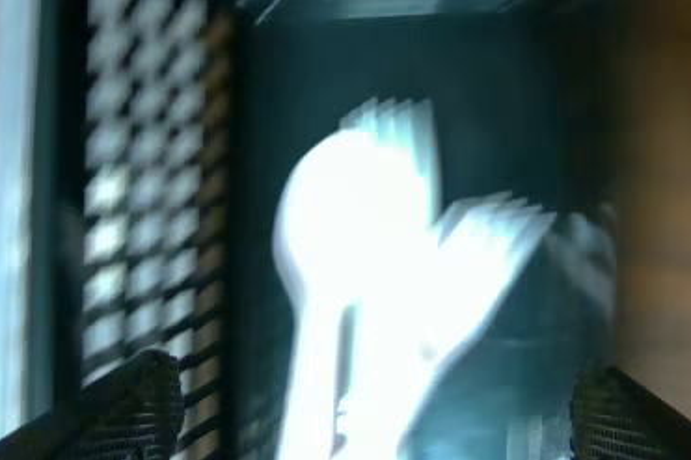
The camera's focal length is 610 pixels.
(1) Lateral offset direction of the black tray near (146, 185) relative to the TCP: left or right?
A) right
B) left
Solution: B
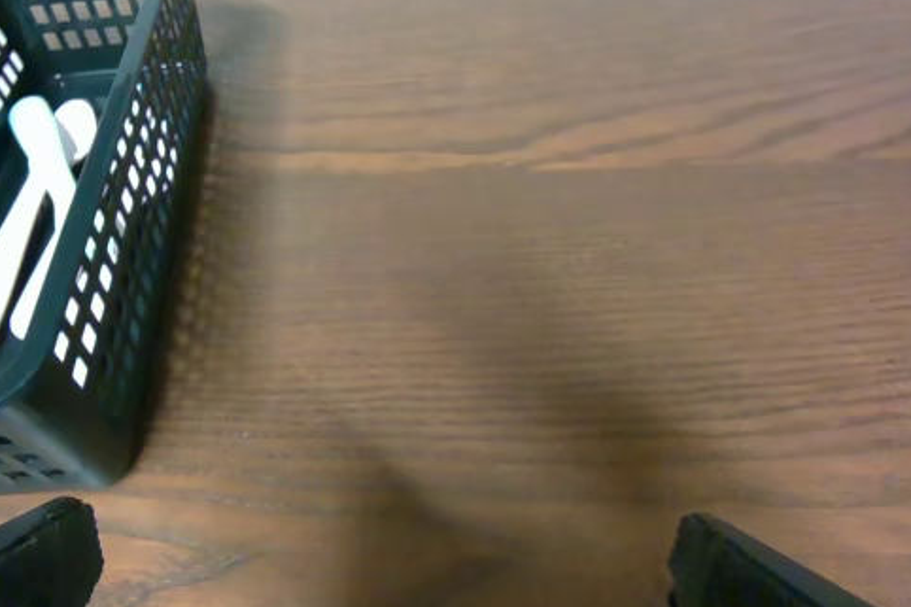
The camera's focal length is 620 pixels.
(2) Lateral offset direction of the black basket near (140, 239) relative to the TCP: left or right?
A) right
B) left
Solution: B
